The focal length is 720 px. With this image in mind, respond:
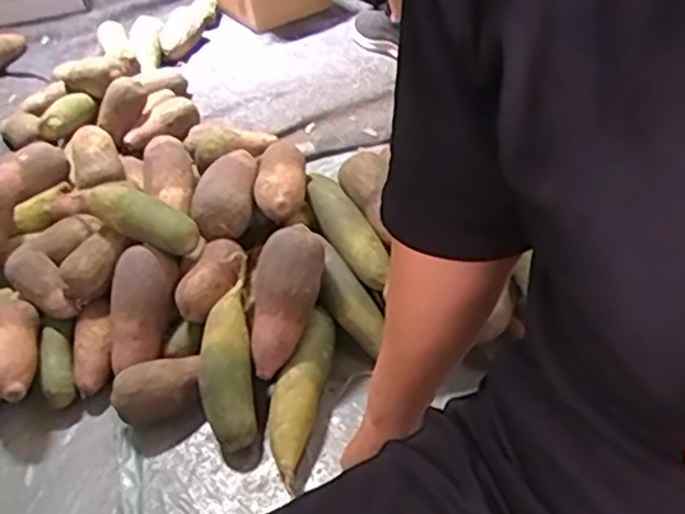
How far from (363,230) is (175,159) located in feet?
0.99

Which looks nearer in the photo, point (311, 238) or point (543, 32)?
point (543, 32)

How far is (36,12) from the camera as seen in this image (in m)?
1.94

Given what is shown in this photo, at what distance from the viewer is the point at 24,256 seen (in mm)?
952

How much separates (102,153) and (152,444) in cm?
51.0

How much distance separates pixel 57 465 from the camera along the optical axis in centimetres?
83.6

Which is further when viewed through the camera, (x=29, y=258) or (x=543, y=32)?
(x=29, y=258)

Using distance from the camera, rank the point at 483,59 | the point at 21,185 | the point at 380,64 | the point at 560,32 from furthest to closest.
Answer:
the point at 380,64
the point at 21,185
the point at 483,59
the point at 560,32

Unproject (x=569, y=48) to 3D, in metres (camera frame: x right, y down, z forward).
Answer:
(0.069, -0.063, 0.217)

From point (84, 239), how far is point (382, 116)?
0.60m

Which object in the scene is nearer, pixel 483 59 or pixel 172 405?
pixel 483 59

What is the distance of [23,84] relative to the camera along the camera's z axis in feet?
5.36

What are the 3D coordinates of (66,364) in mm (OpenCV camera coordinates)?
(-349, 136, 905)

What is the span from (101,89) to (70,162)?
0.29 metres

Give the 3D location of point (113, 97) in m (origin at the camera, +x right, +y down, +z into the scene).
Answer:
(-0.426, -0.298, 1.332)

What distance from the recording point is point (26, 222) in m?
1.11

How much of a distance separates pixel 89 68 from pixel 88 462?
88.9 cm

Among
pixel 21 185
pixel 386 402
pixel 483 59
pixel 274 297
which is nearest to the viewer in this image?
pixel 483 59

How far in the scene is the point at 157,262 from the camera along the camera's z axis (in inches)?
35.65

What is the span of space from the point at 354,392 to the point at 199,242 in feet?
0.89

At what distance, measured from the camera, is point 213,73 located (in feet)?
5.18

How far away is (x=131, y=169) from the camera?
118.0 centimetres

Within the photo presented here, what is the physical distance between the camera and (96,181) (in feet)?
3.60
